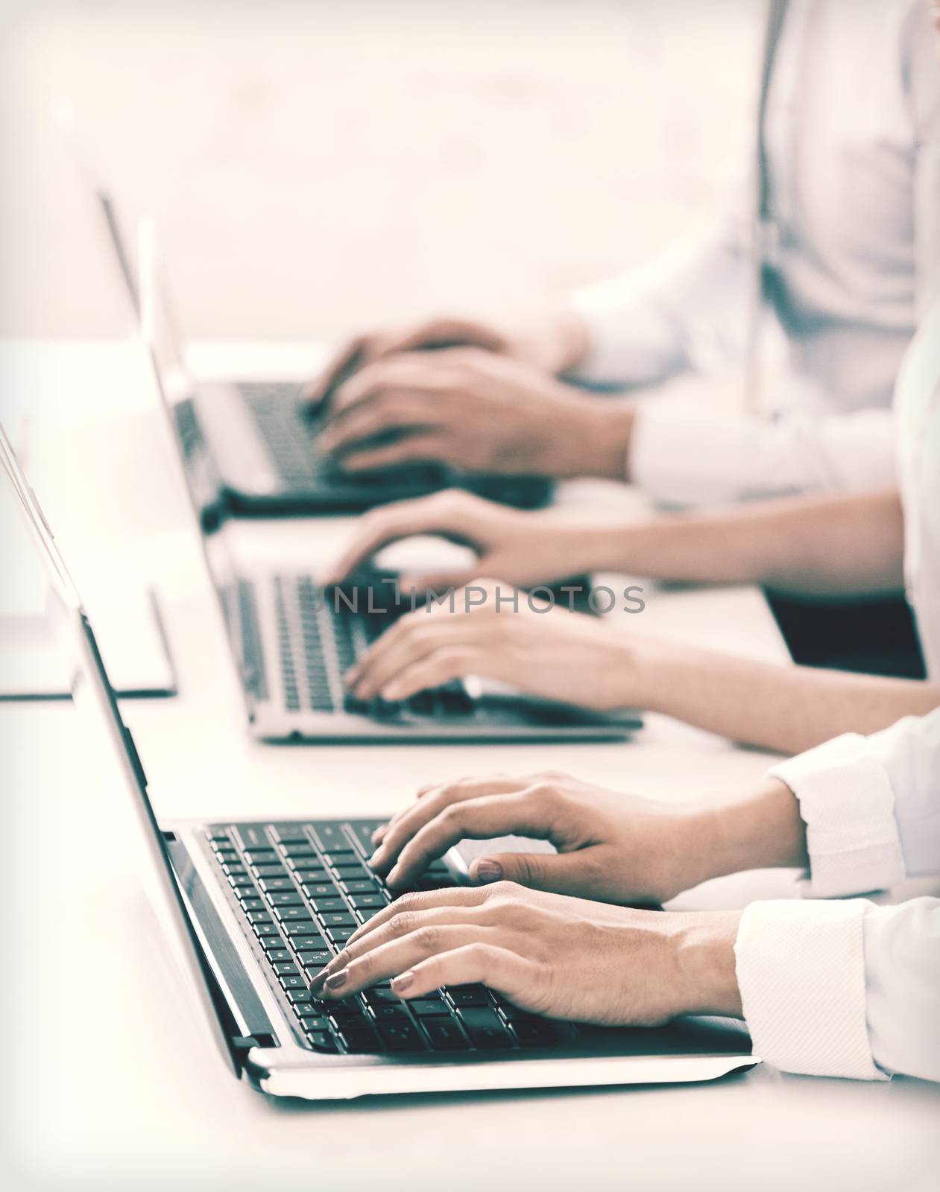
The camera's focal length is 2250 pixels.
The shirt cuff located at (806, 987) has a depth from the camera of 3 ft.
The laptop located at (325, 623) has a depth from the camera of 4 ft.
The silver laptop lid located at (191, 446) has a depth from the camera of 4 ft.
The white shirt sleeve located at (756, 453) has a depth from the camera of 5 ft.
The black laptop keyboard located at (317, 924) has a depth from the camera of 3 ft.
Point (804, 954) has a depth from the camera of 3 ft.
From where the picture was taken, point (323, 716) is about 4 ft away.
From where the picture was taken, point (847, 43) is about 5 ft away.
